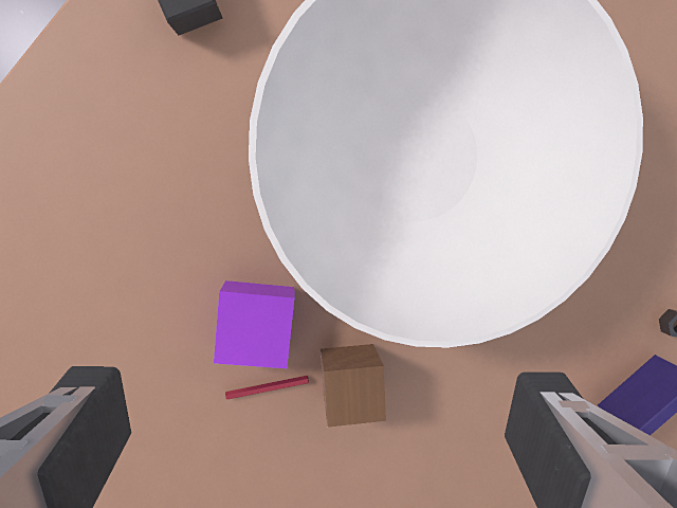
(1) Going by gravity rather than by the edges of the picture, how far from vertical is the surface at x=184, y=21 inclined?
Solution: 1°
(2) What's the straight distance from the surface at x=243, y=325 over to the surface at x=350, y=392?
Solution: 2.7 in
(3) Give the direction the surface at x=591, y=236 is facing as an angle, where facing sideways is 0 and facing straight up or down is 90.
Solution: 12°
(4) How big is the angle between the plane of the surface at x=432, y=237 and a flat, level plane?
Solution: 15°
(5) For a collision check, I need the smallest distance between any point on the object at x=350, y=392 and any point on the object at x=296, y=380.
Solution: 0.3 in
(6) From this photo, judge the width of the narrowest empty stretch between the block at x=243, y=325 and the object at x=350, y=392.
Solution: 0.8 in
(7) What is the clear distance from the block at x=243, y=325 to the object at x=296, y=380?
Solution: 0.6 in
